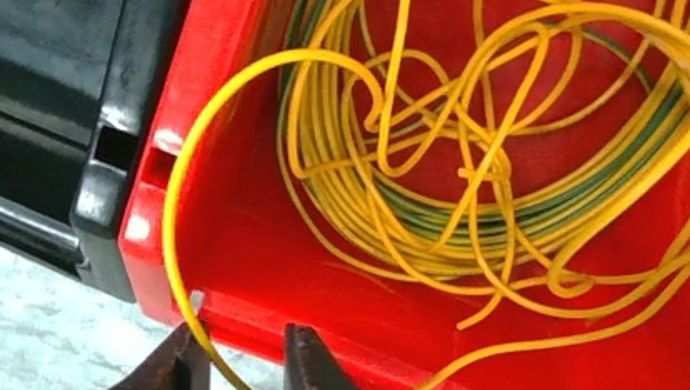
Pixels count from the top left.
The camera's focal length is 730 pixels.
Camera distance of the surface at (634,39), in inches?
Somewhere near 7.3 in.
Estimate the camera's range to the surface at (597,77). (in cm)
It's about 18.8 cm away.
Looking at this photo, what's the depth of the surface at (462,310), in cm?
19.3 cm, roughly.
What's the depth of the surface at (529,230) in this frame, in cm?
That's 18.9 cm.
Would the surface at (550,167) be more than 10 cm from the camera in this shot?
Yes.
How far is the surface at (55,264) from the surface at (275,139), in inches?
I get 2.6 in.
